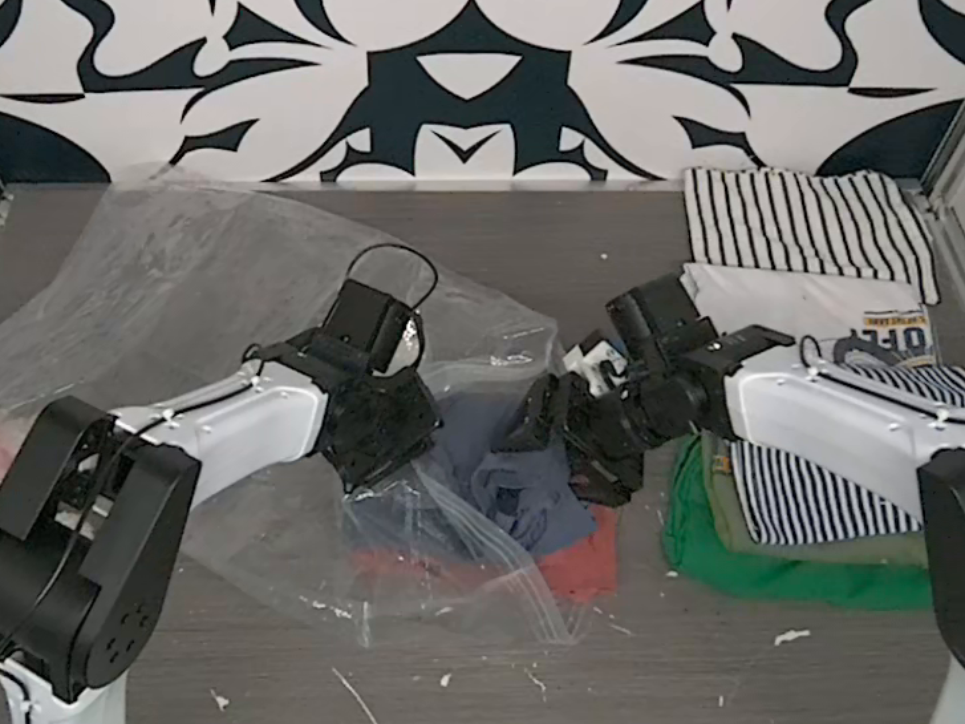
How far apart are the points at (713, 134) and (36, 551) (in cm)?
94.1
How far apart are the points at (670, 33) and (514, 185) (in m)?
0.277
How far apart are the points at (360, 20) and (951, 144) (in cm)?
72.4
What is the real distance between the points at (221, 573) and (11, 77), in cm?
62.8
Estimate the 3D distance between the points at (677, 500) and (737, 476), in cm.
6.4
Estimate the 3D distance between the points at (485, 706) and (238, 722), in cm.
20.7
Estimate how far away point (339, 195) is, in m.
1.251
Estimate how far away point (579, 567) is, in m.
0.903
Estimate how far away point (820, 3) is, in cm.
108.5
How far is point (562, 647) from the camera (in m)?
0.871
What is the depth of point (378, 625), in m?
0.836
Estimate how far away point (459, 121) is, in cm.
119.3
